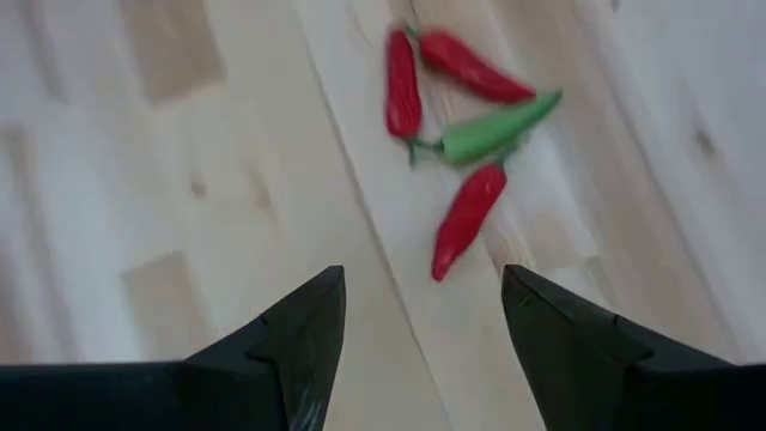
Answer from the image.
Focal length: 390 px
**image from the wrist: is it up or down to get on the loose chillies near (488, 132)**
up

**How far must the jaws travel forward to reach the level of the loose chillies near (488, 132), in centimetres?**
7.5 cm

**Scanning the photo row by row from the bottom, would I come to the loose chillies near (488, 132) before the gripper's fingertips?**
no

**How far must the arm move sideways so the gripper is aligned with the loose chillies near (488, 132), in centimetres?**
right 3.2 cm

